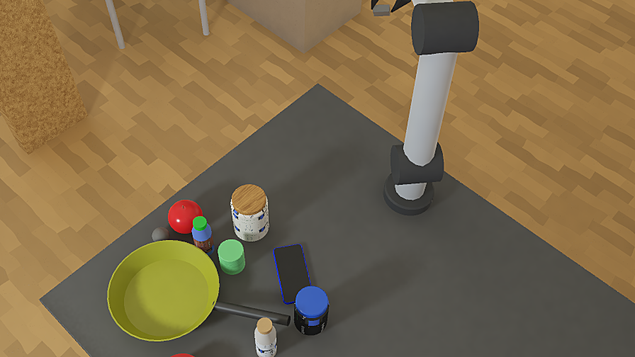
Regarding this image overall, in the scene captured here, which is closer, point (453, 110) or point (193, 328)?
point (193, 328)

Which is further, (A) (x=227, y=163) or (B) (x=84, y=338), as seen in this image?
(A) (x=227, y=163)

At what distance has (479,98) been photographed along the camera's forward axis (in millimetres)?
2765

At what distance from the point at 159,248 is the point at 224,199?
208mm

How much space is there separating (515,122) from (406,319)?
153.1cm

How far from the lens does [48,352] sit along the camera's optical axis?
6.752ft

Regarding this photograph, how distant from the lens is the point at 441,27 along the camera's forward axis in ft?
3.821

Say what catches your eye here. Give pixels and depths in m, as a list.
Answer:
- ball (160,234): 1.473 m
- jar (311,310): 1.306 m
- cylinder (232,256): 1.416 m
- block (381,10): 1.711 m

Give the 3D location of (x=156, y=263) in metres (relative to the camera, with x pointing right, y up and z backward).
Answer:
(-0.369, -0.196, -1.468)

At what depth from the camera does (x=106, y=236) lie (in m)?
2.308

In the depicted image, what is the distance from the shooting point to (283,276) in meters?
1.456

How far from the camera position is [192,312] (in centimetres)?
140.2

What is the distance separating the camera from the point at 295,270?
146.6 centimetres

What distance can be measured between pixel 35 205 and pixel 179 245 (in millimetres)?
1173

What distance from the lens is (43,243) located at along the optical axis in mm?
2284

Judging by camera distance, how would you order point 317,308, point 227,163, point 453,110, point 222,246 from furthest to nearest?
point 453,110 → point 227,163 → point 222,246 → point 317,308

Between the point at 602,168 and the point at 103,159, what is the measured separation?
6.508ft

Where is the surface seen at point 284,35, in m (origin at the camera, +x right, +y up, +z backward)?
(-0.149, 0.650, -2.896)
